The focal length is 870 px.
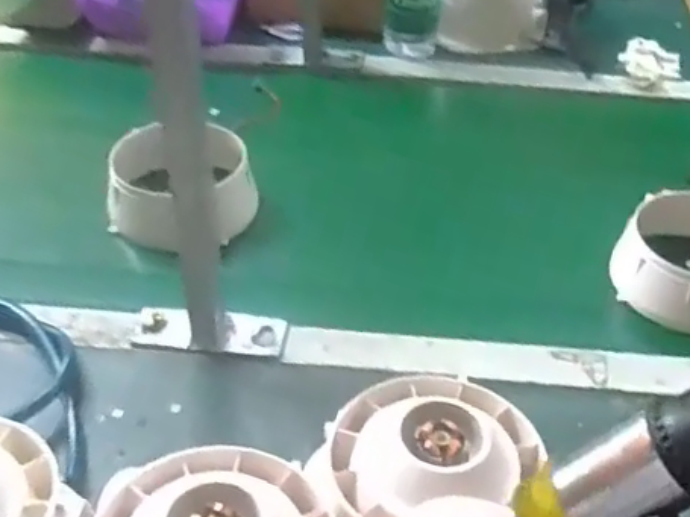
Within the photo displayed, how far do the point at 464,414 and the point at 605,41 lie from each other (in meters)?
0.649

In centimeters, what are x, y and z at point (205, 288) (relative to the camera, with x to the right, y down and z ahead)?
(-9.7, 2.1, 61.4)

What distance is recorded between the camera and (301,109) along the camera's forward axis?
3.175 feet

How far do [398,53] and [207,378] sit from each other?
50.8 cm

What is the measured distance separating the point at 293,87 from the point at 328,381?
406 millimetres

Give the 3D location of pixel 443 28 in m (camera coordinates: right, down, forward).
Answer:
(0.112, -0.260, 0.989)

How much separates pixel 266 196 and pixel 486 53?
29.5 cm

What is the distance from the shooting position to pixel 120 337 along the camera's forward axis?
65.0 centimetres

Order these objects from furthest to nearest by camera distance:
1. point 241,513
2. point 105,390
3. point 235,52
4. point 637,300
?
point 235,52 > point 637,300 > point 105,390 > point 241,513

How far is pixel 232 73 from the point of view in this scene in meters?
0.937

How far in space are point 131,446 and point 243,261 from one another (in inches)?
7.78

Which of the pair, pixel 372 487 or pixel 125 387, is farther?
pixel 125 387

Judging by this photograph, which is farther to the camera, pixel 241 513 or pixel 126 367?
pixel 126 367

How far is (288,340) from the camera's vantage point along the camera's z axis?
643 millimetres

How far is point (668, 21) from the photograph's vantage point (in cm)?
104.6

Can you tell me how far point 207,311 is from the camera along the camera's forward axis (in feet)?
2.034

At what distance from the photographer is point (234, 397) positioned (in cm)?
64.6

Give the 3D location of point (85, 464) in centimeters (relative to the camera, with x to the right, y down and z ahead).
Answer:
(-16.6, 13.2, 56.9)

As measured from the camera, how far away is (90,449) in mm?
575

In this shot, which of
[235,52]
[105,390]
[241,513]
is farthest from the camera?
[235,52]

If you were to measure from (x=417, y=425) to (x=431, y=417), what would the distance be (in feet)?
0.034

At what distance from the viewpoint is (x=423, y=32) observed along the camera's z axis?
97.2cm
